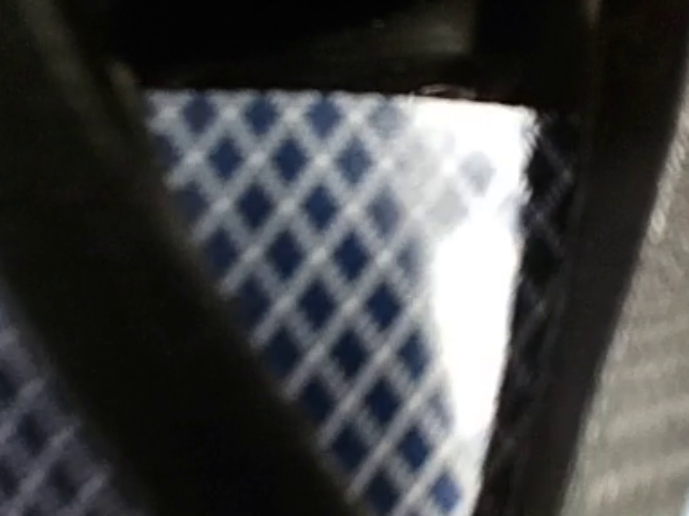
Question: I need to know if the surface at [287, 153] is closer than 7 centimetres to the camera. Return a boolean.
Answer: True

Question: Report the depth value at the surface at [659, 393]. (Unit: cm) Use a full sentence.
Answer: The surface at [659, 393] lies at roughly 2.6 centimetres from the camera.

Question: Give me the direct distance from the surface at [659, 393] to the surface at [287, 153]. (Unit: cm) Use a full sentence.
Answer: Taking depth into account, the surface at [659, 393] and the surface at [287, 153] are 2.6 centimetres apart.

